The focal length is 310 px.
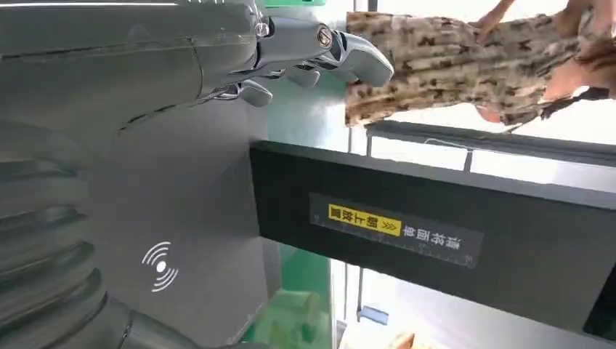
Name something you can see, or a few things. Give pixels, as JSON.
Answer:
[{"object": "patterned garment", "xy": [450, 69]}]

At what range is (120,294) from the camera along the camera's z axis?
0.260m

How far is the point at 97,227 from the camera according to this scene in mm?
238
